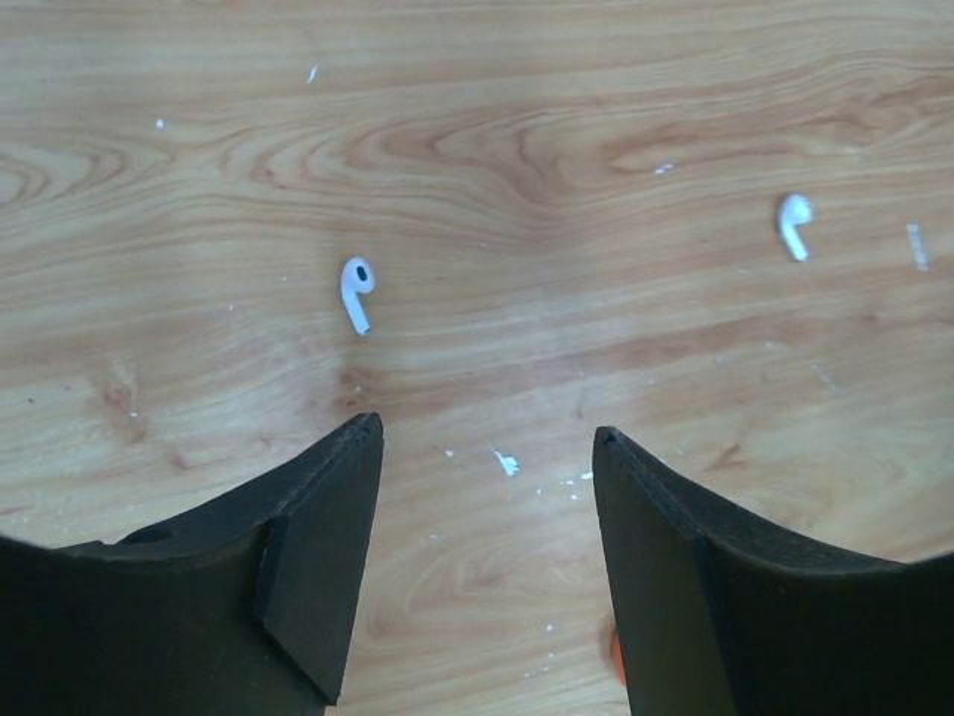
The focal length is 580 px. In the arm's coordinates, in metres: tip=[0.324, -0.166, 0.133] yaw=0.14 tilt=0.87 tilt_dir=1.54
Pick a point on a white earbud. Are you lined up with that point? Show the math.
White earbud: at (355, 276)
Going straight down, the gripper lands at: (434, 398)
Offset right in the picture ≈ -0.036 m
Offset up in the picture ≈ 0.053 m
Picture right, in the arm's axes = (cos(yaw), sin(yaw)) = (cos(0.14), sin(0.14)) = (0.990, 0.140)
Picture up, in the arm's axes = (-sin(yaw), cos(yaw)) = (-0.140, 0.990)
Move = offset right * picture right + offset up * picture up = -0.036 * (0.990, 0.140) + 0.053 * (-0.140, 0.990) = (-0.043, 0.047) m
New position = tip + move = (0.324, -0.166) + (-0.043, 0.047) = (0.281, -0.119) m
Length of the move = sqrt((-0.043)^2 + 0.047^2) = 0.064 m
Lined up (within 0.02 m)? 0.064 >= 0.02, so no
